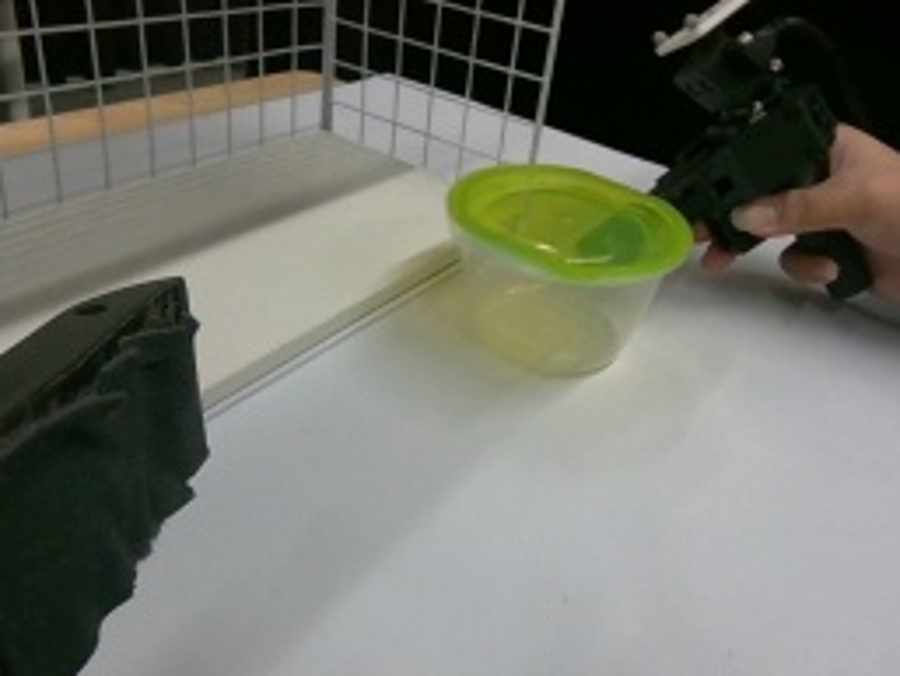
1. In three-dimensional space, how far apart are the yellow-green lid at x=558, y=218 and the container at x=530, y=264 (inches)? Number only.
3.3
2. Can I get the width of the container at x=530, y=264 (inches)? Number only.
3.3
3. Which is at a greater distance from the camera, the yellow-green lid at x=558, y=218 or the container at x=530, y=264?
yellow-green lid
